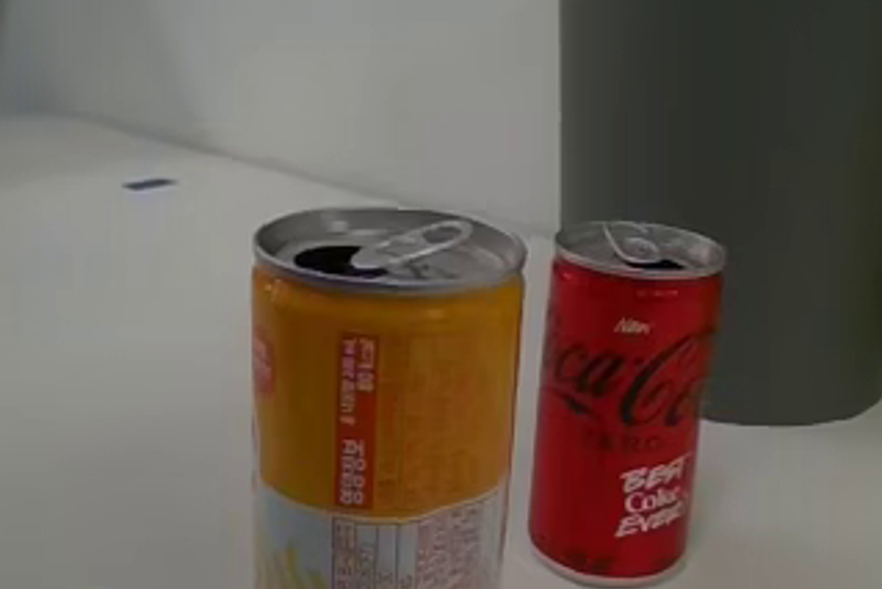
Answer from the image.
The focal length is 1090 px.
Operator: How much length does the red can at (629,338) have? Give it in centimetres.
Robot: Tip to tip, the red can at (629,338) measures about 11.0 centimetres.
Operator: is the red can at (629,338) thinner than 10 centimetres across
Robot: Yes
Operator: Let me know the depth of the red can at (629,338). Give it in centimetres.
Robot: Along the camera's viewing axis, the red can at (629,338) is 30.7 centimetres out.
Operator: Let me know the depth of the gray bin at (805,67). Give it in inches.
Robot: Measured from the camera, the gray bin at (805,67) is 15.8 inches away.
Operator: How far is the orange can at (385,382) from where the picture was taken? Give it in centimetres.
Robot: The orange can at (385,382) appears at a camera distance of 19.2 centimetres.
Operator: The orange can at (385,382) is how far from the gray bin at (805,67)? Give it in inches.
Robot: The straight-line distance between the gray bin at (805,67) and the orange can at (385,382) is 10.4 inches.
